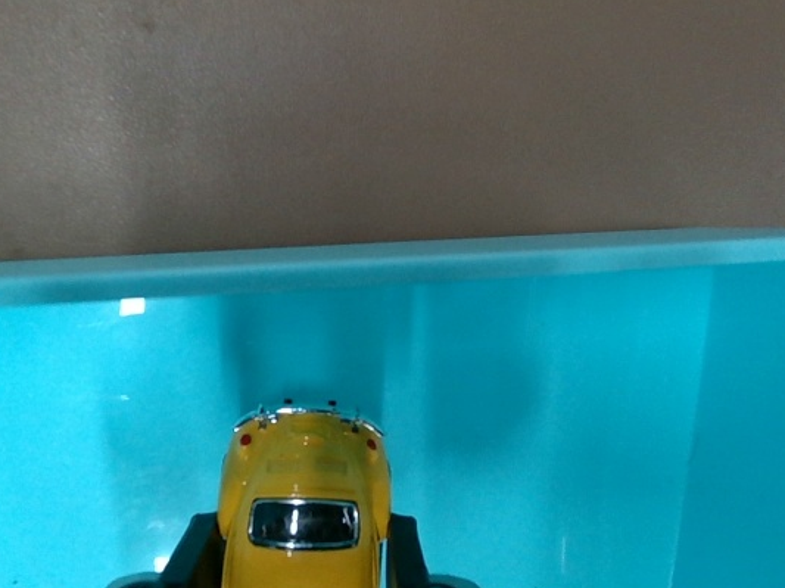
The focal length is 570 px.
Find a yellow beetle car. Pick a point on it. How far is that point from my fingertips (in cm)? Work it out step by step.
Where the fingertips would meet: pixel (303, 546), depth ≈ 16.4 cm
Yellow beetle car: pixel (302, 515), depth ≈ 14.1 cm
Forward = object depth - fingertip depth = 14.1 - 16.4 = -2.3 cm
Right of the fingertips ≈ 0.1 cm
Down from the fingertips ≈ -1.7 cm
Straight-line distance = √(forward² + right² + down²) = √((-2.3)² + 0.1² + (-1.7)²) = 2.9 cm
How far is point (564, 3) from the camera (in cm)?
17.4
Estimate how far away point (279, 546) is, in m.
0.139
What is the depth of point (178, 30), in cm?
16.1
